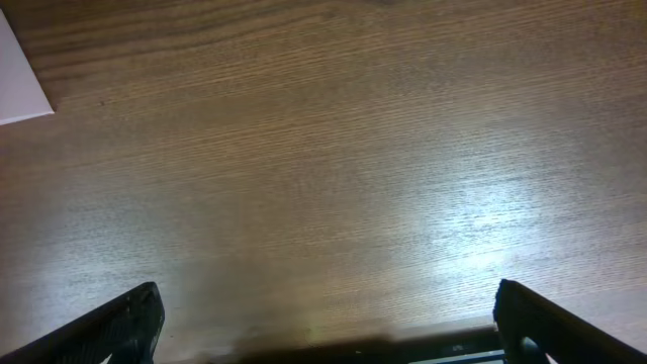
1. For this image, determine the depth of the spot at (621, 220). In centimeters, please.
Approximately 28.8cm.
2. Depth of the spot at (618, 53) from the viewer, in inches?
Estimated at 9.6in.
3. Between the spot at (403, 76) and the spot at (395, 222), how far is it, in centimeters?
~12.4cm
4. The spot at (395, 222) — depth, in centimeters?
The camera is 29.1cm from the spot at (395, 222).
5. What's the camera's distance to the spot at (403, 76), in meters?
0.250m from the camera.
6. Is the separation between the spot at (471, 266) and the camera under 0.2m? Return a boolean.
false
